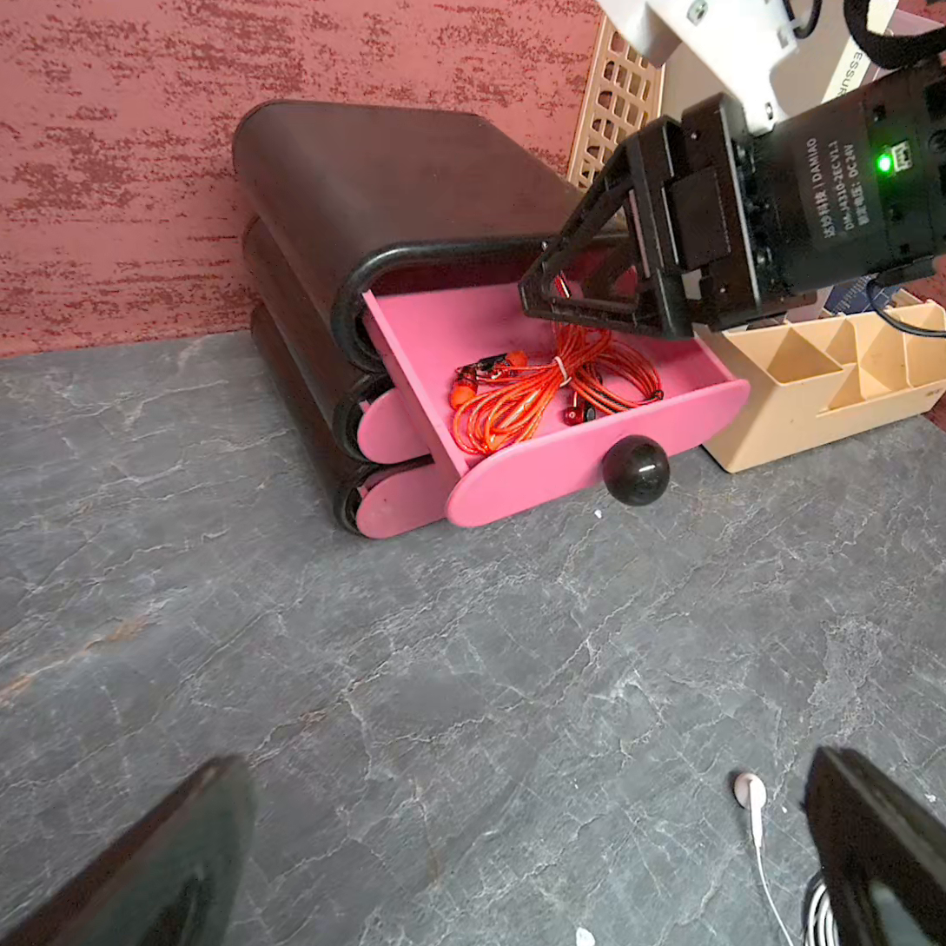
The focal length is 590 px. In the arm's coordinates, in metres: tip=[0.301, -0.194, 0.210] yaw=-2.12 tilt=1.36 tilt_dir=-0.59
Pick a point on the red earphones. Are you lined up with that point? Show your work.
Red earphones: pixel (517, 403)
Spot straight below the gripper: below the picture
Offset right in the picture ≈ 0.006 m
Offset up in the picture ≈ 0.186 m
Picture right, in the arm's axes = (cos(yaw), sin(yaw)) = (cos(-2.12), sin(-2.12)) = (-0.522, -0.853)
Picture up, in the arm's axes = (-sin(yaw), cos(yaw)) = (0.853, -0.522)
Move = offset right * picture right + offset up * picture up = 0.006 * (-0.522, -0.853) + 0.186 * (0.853, -0.522) = (0.156, -0.102) m
New position = tip + move = (0.301, -0.194) + (0.156, -0.102) = (0.457, -0.296) m
Distance to move = sqrt(0.156^2 + (-0.102)^2) = 0.186 m
Lined up (within 0.02 m)? 0.186 >= 0.02, so no
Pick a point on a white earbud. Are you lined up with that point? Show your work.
White earbud: pixel (750, 792)
Spot straight below the gripper: below the picture
Offset right in the picture ≈ 0.155 m
Offset up in the picture ≈ 0.086 m
Picture right, in the arm's axes = (cos(yaw), sin(yaw)) = (cos(-2.12), sin(-2.12)) = (-0.522, -0.853)
Picture up, in the arm's axes = (-sin(yaw), cos(yaw)) = (0.853, -0.522)
Move = offset right * picture right + offset up * picture up = 0.155 * (-0.522, -0.853) + 0.086 * (0.853, -0.522) = (-0.008, -0.177) m
New position = tip + move = (0.301, -0.194) + (-0.008, -0.177) = (0.293, -0.371) m
Distance to move = sqrt((-0.008)^2 + (-0.177)^2) = 0.177 m
Lined up (within 0.02 m)? 0.177 >= 0.02, so no
